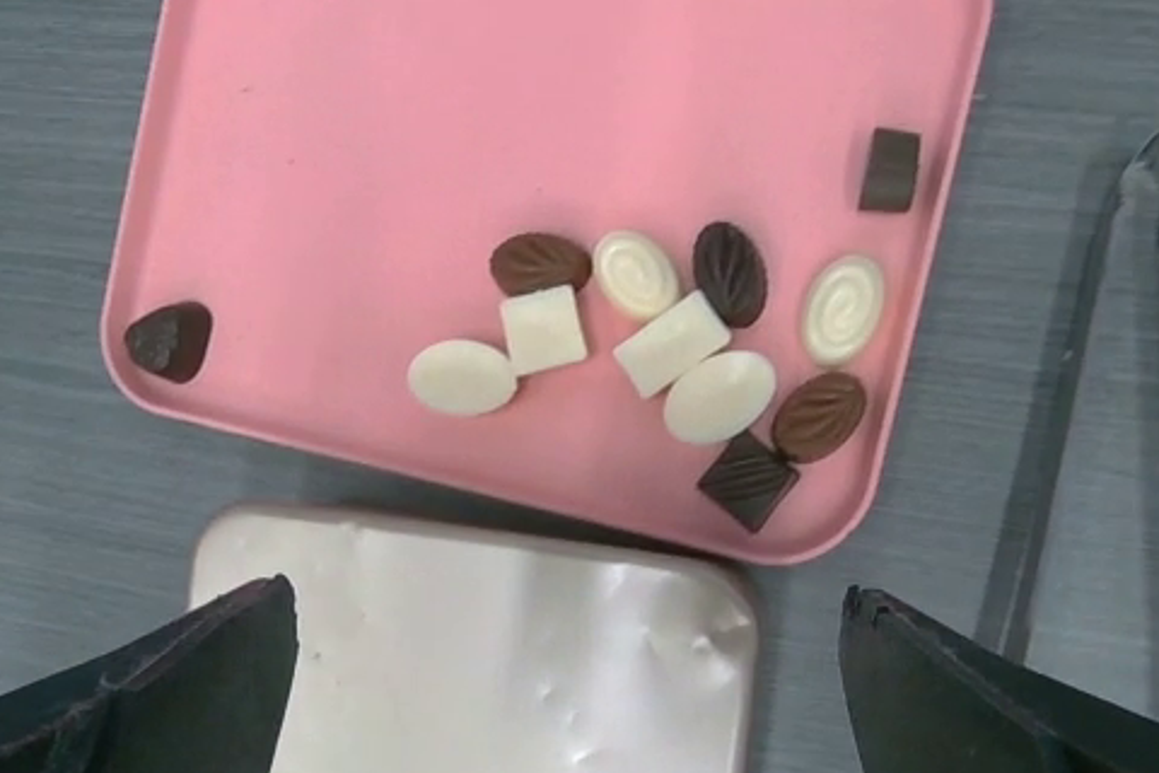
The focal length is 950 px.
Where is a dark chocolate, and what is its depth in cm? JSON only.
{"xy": [749, 481], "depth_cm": 31.4}
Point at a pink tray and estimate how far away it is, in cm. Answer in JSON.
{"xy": [385, 95], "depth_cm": 36.0}
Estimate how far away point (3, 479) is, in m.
0.408
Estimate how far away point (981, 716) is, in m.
0.098
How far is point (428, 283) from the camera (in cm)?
35.6
